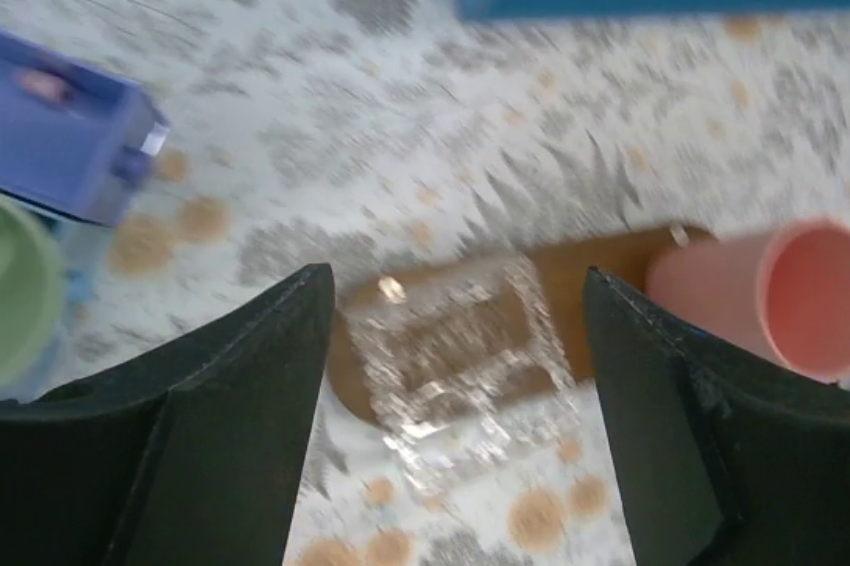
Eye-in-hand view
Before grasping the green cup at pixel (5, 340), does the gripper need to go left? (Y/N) Y
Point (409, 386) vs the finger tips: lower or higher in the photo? Point (409, 386) is lower in the photo.
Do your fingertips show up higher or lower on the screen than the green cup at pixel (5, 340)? The fingertips are higher in the shot.
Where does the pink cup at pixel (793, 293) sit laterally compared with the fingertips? Roughly 20.9 centimetres to the right.
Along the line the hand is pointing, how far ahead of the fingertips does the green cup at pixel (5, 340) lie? 3.7 centimetres or so.
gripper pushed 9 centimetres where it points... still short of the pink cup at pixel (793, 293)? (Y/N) Y
